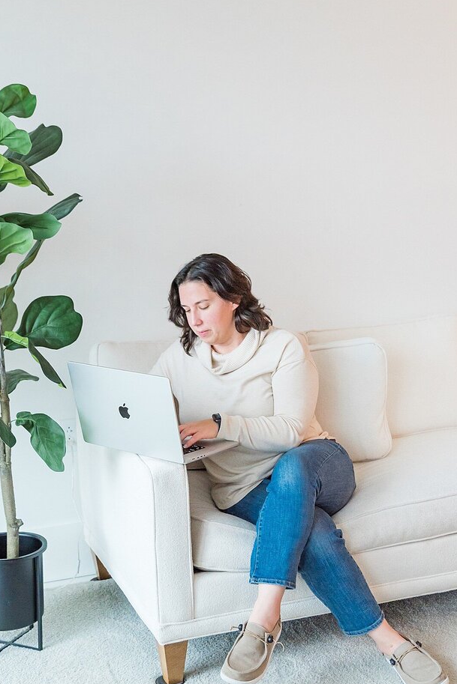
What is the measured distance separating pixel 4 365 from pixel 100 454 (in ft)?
1.19

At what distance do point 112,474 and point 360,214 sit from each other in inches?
55.6

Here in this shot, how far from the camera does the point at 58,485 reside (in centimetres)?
261

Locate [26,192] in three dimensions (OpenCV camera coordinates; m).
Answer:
(-0.62, -0.46, 2.46)

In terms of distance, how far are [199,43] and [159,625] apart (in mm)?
1853

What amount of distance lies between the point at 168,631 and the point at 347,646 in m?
0.50

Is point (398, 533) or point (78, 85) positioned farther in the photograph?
point (78, 85)

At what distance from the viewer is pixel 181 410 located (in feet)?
7.27

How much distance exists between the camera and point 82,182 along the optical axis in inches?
99.9

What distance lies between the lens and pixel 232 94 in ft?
8.91

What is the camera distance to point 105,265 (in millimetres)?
2593

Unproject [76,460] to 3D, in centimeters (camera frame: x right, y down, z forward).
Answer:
(-50, 39, 262)

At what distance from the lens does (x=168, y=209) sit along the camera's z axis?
2.66 m

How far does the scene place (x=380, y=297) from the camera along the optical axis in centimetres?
298

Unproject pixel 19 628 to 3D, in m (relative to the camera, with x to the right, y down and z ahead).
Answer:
(-0.56, 0.77, 2.14)

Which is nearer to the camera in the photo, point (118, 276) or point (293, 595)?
point (293, 595)

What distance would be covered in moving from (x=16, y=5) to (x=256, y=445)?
1.53 meters

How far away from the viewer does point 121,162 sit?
8.47ft

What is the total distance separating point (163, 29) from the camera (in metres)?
2.60

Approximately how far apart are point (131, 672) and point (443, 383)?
4.68 ft
